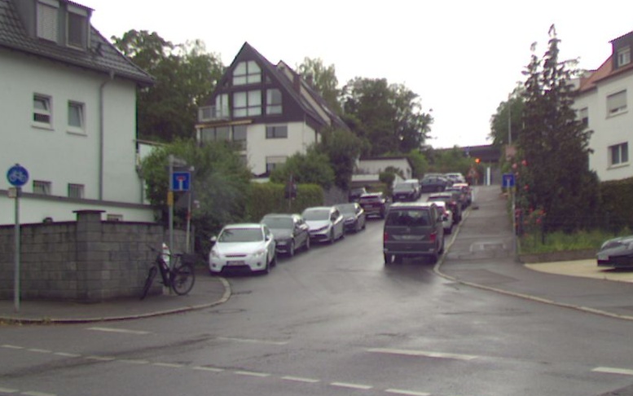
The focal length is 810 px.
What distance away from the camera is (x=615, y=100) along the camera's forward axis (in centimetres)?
4502

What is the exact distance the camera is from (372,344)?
36.3 ft

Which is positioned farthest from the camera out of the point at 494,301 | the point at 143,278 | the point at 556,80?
the point at 556,80

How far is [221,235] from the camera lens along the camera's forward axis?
2608 centimetres

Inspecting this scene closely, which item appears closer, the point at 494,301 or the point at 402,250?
the point at 494,301

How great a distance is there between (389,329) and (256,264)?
1207cm

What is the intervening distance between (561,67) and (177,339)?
24298mm

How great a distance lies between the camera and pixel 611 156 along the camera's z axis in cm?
4551

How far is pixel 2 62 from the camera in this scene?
2707 centimetres

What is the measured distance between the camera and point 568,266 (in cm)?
2497

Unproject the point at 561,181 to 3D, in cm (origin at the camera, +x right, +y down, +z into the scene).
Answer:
(945, -61, 3080)

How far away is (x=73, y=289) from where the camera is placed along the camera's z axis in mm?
17774

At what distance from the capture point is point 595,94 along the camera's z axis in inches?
1894

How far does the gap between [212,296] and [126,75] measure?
44.3 feet

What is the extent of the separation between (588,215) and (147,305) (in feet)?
63.1

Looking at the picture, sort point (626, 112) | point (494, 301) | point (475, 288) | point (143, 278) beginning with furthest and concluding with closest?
1. point (626, 112)
2. point (475, 288)
3. point (143, 278)
4. point (494, 301)

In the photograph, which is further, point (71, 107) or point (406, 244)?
point (71, 107)

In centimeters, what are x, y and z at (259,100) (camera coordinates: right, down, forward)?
(-481, -808, 7041)

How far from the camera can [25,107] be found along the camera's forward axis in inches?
1092

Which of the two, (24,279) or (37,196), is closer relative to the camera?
(24,279)

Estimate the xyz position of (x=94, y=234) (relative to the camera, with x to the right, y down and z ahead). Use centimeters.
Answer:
(-472, 77, 1768)

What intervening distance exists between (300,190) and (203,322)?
2766cm

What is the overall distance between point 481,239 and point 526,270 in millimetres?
11584
